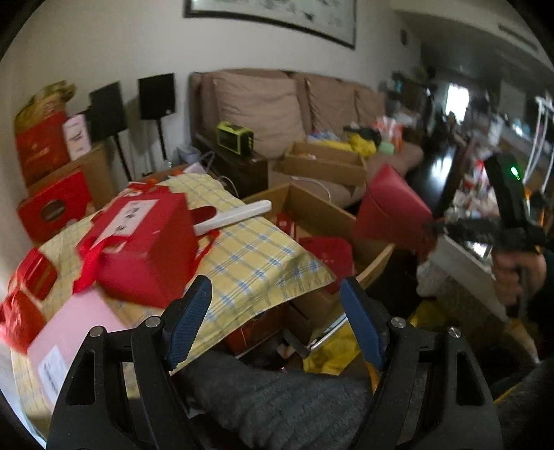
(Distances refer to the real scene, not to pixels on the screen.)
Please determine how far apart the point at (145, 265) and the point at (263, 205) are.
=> 9.2 in.
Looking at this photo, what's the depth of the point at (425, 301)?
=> 24.7 in.
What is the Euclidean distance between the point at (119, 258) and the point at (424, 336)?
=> 10.5 in.
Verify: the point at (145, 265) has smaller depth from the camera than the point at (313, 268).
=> Yes.
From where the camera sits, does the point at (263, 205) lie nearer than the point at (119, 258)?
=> No.
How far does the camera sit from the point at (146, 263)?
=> 7.5 in.
